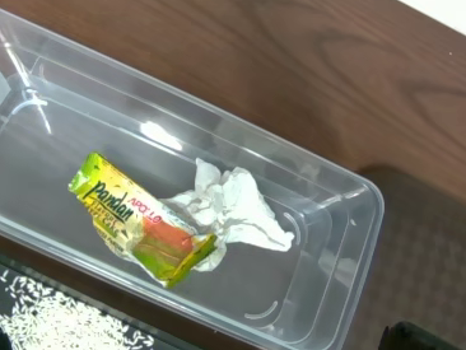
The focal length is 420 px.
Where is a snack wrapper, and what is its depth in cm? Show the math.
Location: (147, 236)
Edges: (115, 252), (154, 198)
Span in the image = √((154 − 115)² + (252 − 198)²) = 67 px
Real span ≈ 5.4 cm
Distance = focal length × real span ÷ span in the image = 420 × 5.4 ÷ 67 = 33.9 cm
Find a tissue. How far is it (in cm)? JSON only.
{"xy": [229, 211], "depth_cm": 34.0}
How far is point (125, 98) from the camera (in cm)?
32.9
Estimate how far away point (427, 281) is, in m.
0.390
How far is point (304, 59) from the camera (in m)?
0.435
